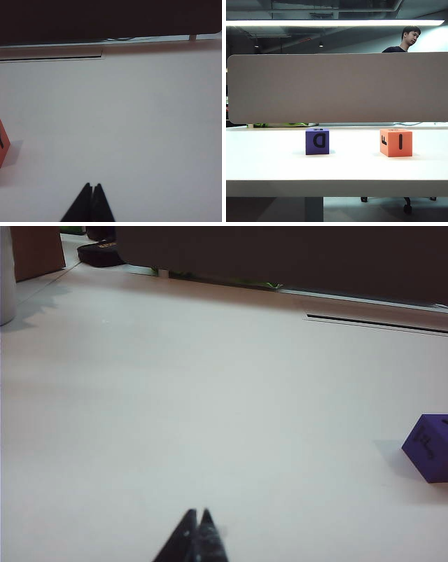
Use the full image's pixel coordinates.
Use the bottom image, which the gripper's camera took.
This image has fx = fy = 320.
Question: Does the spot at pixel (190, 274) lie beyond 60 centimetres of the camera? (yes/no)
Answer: yes

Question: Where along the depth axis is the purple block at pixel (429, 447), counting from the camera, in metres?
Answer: Roughly 0.326 metres from the viewpoint.

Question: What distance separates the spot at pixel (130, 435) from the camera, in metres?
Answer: I'd say 0.332 metres.

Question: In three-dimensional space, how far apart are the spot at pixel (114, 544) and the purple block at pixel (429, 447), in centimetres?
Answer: roughly 30.8 centimetres

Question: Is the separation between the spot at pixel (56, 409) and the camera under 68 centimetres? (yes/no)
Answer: yes

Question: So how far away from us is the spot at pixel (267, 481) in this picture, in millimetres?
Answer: The depth is 305 millimetres.

